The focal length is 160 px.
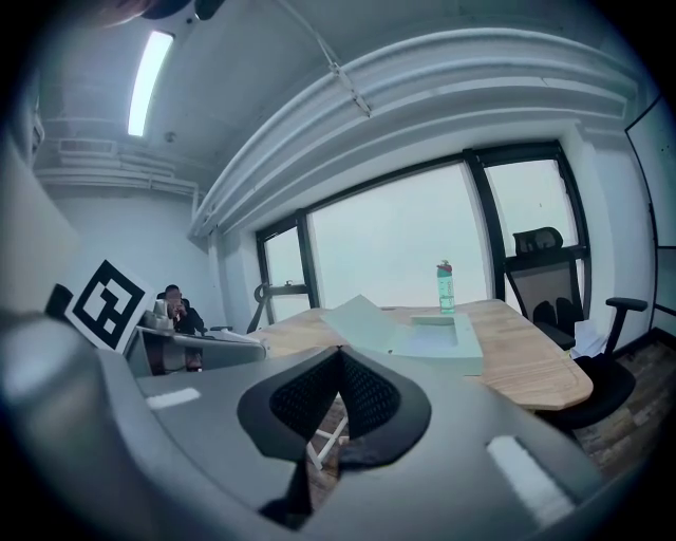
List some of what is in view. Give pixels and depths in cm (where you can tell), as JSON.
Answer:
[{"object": "folder", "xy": [407, 331], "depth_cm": 60.2}, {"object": "bench", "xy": [517, 360]}, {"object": "bottle", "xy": [445, 286], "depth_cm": 70.5}]

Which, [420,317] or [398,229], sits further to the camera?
[398,229]

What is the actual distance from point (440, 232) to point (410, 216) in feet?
0.898

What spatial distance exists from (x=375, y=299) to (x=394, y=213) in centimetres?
75.7

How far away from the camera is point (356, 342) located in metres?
0.474

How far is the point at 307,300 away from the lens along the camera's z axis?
1.747 m

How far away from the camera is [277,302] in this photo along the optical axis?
6.794ft

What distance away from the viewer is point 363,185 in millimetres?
1312

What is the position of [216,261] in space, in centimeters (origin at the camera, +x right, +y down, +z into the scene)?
(-195.8, -9.3, 210.4)

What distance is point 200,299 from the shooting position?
1.983 meters

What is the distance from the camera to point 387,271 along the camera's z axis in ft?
4.320

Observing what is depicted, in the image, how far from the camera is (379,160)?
38.90 inches

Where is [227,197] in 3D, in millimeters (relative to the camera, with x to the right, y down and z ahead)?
(-1209, -748, 1396)

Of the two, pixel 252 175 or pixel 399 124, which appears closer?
pixel 399 124

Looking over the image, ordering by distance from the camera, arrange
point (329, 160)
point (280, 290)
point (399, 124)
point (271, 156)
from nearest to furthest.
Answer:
point (399, 124) → point (271, 156) → point (329, 160) → point (280, 290)

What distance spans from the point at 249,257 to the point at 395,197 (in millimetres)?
1966

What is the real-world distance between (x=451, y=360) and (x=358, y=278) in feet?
3.827

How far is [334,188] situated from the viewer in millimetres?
1349
